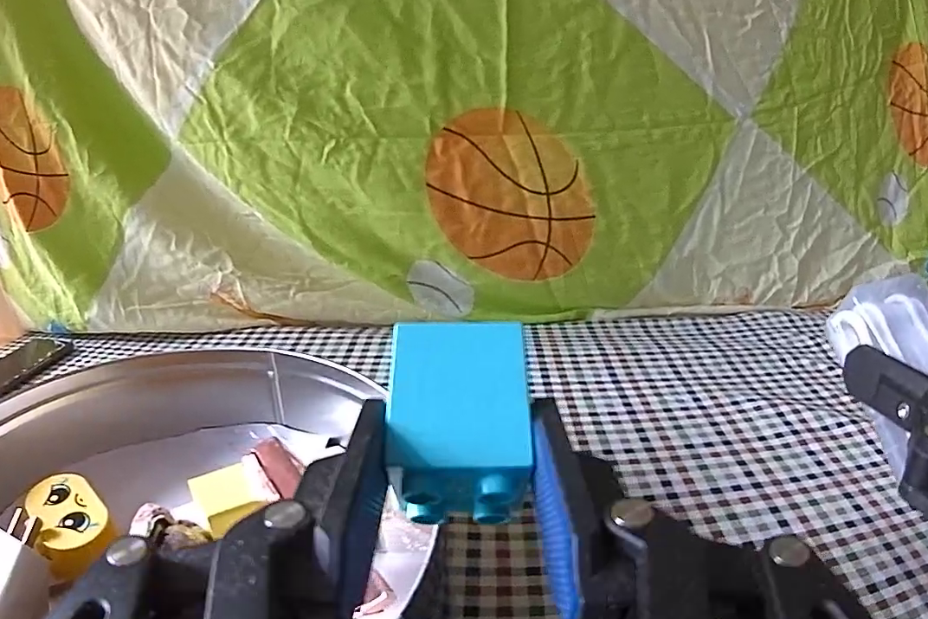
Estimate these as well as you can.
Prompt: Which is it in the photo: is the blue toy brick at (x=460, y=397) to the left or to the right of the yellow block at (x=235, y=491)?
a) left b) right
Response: b

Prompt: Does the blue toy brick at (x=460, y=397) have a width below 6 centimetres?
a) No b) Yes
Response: b

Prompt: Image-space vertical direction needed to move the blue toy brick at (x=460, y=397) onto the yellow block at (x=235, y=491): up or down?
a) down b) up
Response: a

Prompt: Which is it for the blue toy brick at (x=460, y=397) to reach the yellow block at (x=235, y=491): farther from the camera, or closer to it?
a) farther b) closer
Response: a

